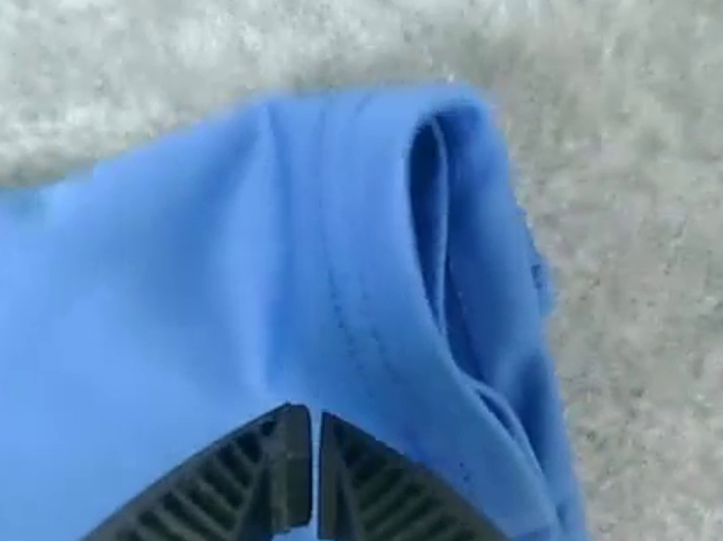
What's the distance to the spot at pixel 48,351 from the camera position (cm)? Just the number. 13.7
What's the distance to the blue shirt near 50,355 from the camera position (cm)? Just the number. 13.7
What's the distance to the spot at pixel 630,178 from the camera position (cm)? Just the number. 15.8
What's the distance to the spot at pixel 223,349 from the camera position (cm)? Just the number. 13.9
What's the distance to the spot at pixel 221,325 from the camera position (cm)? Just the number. 13.8
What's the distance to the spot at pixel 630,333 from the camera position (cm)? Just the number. 16.2
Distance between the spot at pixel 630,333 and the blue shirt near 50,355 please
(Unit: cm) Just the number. 11.1
